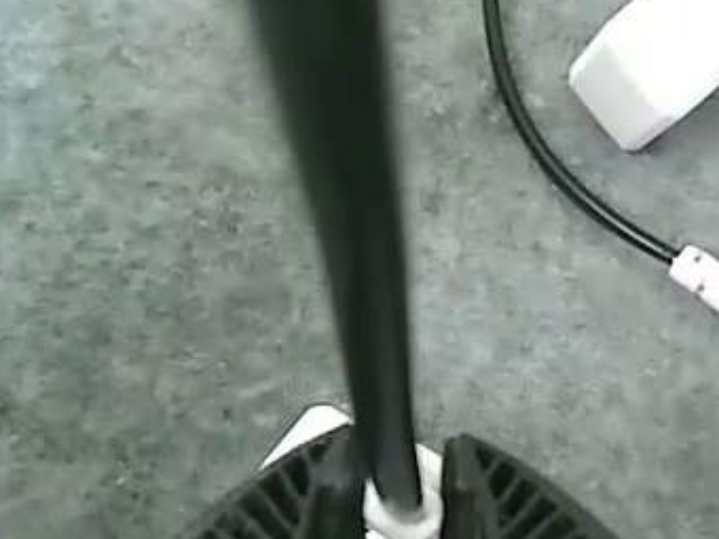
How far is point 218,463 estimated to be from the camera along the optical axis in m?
0.188

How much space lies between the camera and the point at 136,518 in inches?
7.40

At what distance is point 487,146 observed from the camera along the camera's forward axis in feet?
0.635

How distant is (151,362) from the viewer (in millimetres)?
195

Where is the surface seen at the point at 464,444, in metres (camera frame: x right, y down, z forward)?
(0.014, 0.024, 0.128)

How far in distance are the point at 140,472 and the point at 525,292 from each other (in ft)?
0.271

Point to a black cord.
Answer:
(328, 119)

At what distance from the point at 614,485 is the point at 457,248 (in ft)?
0.179

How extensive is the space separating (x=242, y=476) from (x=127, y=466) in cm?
2.3

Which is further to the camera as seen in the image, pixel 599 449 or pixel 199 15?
pixel 199 15

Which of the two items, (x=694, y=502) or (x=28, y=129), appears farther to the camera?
(x=28, y=129)

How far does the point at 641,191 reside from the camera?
18.6 cm

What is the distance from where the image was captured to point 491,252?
0.618ft

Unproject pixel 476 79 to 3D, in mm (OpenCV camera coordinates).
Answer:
(24, -39, 197)

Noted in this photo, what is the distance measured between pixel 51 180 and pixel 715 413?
14.2 centimetres

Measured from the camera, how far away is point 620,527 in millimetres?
172

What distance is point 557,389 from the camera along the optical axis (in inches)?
7.08
